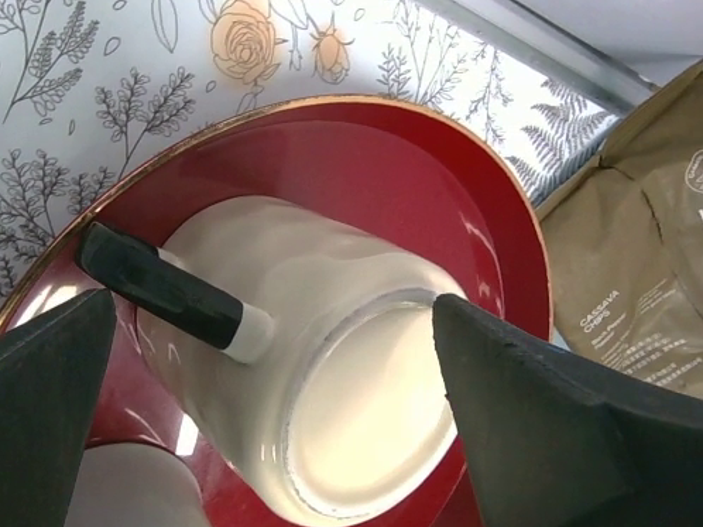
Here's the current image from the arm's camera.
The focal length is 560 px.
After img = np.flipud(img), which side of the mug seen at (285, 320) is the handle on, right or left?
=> left
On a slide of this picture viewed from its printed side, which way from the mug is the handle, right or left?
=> left
